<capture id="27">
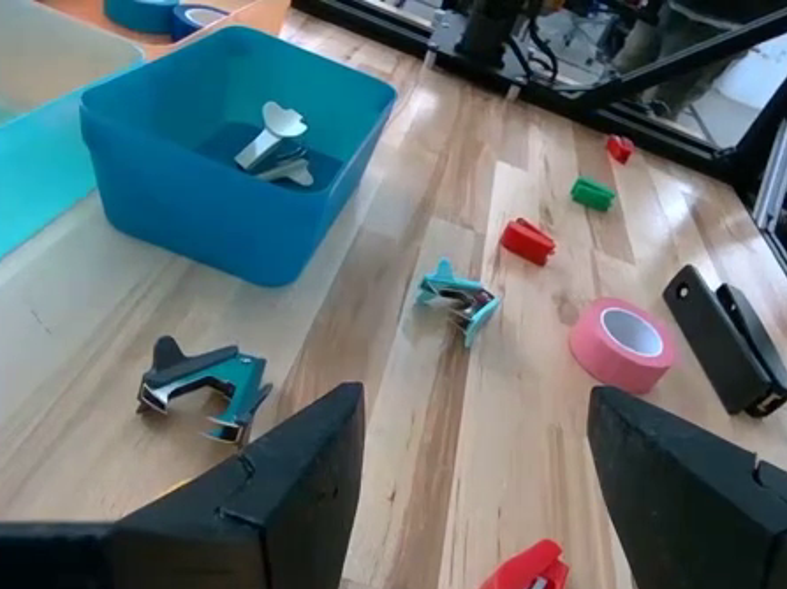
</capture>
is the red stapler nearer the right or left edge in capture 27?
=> right
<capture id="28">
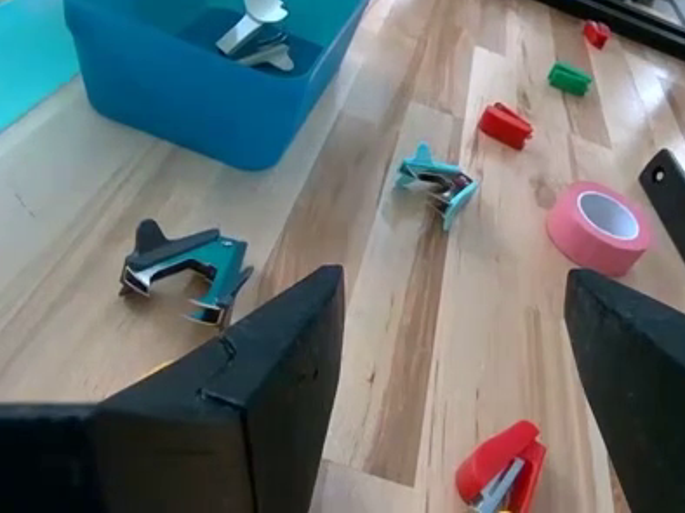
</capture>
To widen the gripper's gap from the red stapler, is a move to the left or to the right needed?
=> left
